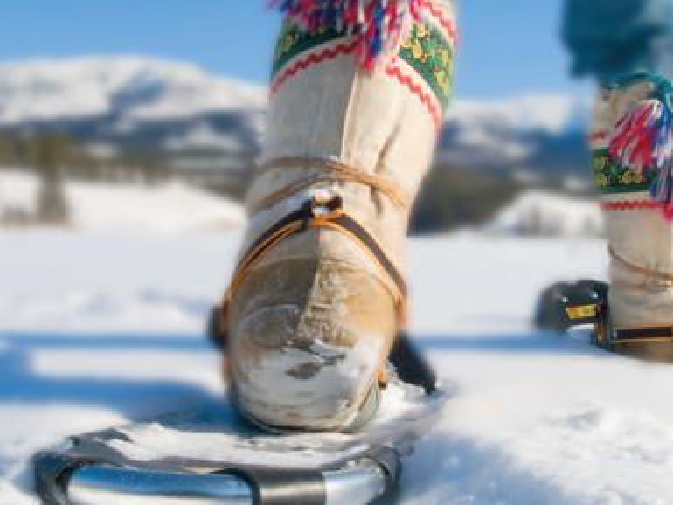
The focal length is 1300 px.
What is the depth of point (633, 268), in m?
1.226
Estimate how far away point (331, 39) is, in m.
1.013
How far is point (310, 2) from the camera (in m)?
1.010
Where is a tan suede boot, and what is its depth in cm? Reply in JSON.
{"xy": [338, 184], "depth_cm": 99.2}
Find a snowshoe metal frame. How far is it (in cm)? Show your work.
Location: (222, 486)
Edge pixels: (41, 497), (397, 451)
Size in pixels = sqrt((397 - 41)^2 + (497 - 451)^2) = 359 px
True size ≈ 21.1 cm
Depth = focal length * true size / size in pixels = 1300 * 21.1 / 359 = 76.4 cm
